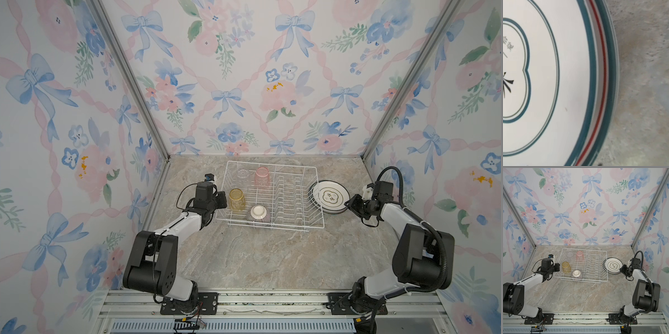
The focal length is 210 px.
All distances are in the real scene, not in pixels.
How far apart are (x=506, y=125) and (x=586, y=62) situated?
0.261ft

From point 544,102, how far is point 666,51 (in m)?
0.083

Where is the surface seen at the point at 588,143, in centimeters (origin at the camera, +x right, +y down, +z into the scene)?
(0.0, 3.0, 12.2)

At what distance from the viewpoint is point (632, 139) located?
15.4 cm

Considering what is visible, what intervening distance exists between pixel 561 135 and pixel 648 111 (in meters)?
0.059

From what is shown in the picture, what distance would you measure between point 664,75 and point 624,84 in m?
0.026

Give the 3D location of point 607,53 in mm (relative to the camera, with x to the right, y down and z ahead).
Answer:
(11, -15, 119)

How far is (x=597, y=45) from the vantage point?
0.111 meters

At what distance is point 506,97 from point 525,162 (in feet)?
0.144

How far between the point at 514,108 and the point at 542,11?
6.7 cm

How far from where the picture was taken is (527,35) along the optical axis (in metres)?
0.137

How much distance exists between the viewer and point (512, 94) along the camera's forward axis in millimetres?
149

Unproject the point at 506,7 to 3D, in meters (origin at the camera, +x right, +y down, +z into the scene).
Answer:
(-0.056, -0.050, 0.140)

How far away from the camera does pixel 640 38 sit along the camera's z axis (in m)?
0.144

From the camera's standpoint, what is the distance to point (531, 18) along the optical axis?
0.432ft

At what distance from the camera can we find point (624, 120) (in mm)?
155

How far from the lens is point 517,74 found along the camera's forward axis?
0.145 meters

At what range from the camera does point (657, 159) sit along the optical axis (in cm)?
15.0
